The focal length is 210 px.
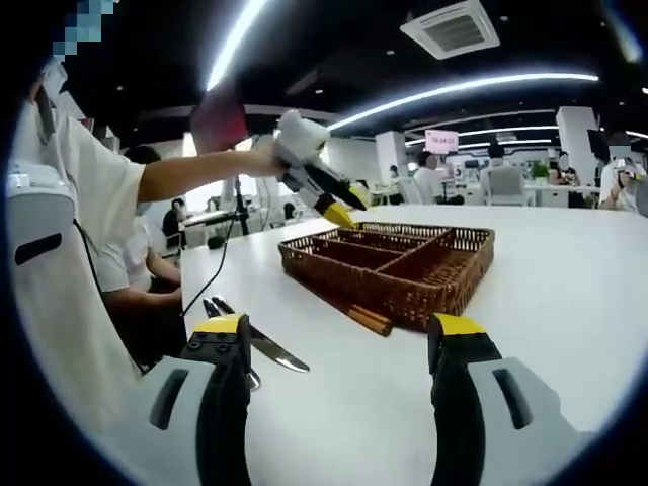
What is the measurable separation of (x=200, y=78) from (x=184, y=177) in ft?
11.369

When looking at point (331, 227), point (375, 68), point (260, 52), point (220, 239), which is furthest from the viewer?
point (375, 68)

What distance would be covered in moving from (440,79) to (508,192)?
2811mm

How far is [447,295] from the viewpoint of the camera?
167 millimetres

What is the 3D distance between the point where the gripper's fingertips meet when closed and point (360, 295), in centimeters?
12.3

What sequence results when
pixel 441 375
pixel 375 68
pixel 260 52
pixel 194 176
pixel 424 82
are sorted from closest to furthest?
pixel 441 375 < pixel 194 176 < pixel 260 52 < pixel 375 68 < pixel 424 82

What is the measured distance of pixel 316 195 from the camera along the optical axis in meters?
0.327

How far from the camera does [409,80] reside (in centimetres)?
315.4

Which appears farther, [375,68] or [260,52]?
[375,68]

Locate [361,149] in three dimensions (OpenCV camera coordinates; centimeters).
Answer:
(73.8, -210.8, 565.1)

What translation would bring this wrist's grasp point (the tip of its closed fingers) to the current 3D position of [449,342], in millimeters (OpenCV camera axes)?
(37, -6, -56)

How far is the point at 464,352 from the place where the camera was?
2.42 inches

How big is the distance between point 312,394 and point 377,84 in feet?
14.247

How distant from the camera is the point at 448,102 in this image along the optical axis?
3.695m

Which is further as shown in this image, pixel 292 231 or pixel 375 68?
pixel 375 68

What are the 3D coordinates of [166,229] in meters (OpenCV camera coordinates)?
(-2.821, 0.062, 2.786)

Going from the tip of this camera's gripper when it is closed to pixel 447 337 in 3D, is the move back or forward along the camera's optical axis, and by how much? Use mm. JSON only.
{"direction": "back", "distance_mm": 52}

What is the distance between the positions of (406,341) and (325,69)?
3.781m

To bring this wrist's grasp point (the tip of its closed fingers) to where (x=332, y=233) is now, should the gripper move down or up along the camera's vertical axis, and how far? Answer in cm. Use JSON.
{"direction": "up", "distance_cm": 3.7}

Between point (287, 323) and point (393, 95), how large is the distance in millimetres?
4673

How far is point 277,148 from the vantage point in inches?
12.48

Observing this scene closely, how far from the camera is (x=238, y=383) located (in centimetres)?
6.4

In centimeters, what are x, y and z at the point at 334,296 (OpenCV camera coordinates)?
(-0.1, 9.7, 28.7)

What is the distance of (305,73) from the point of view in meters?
2.889

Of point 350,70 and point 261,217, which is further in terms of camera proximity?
point 350,70

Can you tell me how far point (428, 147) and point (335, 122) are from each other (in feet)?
8.983

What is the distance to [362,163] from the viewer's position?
565.7 cm
